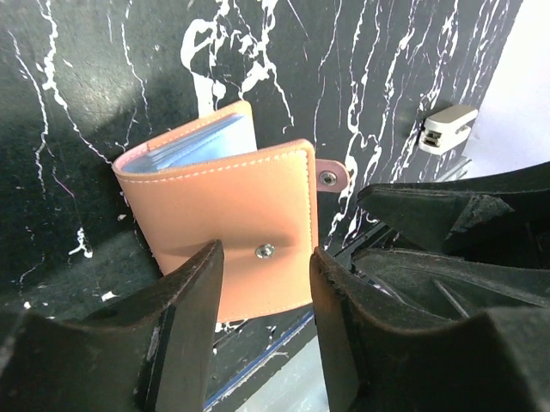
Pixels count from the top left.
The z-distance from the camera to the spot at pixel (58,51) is 10.7cm.
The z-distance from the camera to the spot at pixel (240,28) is 15.2cm.
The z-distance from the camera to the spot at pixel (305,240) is 15.3cm.
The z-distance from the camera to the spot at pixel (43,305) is 14.0cm.
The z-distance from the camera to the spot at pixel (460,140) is 41.3cm.
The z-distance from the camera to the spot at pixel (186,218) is 13.8cm.
